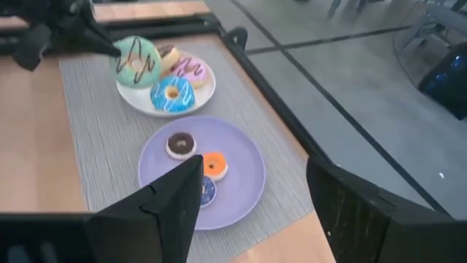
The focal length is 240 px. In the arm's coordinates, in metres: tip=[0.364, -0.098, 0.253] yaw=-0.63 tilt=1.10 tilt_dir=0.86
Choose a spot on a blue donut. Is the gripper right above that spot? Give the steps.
Blue donut: at (173, 93)
Where the gripper would land: below the picture
Gap right in the picture: about -0.093 m
Gap up in the picture: about 0.294 m
Picture right, in the arm's axes = (cos(yaw), sin(yaw)) = (cos(-0.63), sin(-0.63)) = (0.808, -0.589)
Picture up, in the arm's axes = (-sin(yaw), cos(yaw)) = (0.589, 0.808)
Move = gap right * picture right + gap up * picture up = -0.093 * (0.808, -0.589) + 0.294 * (0.589, 0.808) = (0.098, 0.292) m
New position = tip + move = (0.364, -0.098) + (0.098, 0.292) = (0.462, 0.194) m
Distance to move = sqrt(0.098^2 + 0.292^2) = 0.308 m
Lined up (within 0.02 m)? 0.308 >= 0.02, so no
